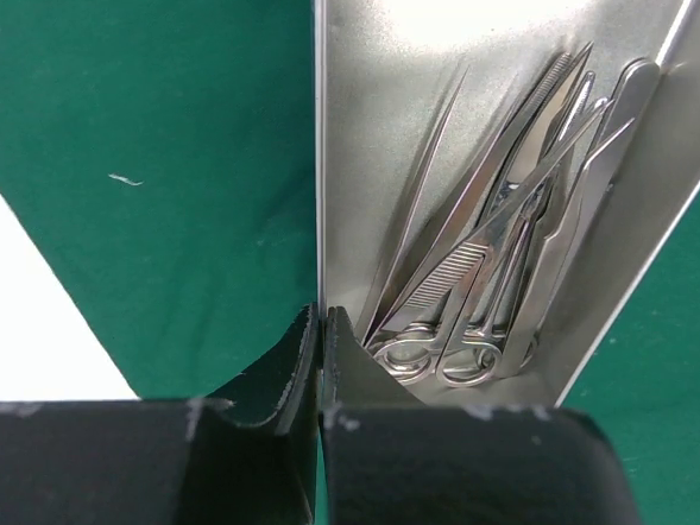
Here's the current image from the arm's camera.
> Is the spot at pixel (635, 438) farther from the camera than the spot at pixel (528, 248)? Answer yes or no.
Yes
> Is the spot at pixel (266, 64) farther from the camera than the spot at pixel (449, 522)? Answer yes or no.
Yes
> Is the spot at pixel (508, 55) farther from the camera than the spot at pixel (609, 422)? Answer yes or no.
No
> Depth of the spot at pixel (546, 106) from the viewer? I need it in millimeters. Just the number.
146
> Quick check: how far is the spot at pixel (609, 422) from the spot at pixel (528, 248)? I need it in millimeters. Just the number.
123
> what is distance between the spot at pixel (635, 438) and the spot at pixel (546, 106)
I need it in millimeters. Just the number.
188
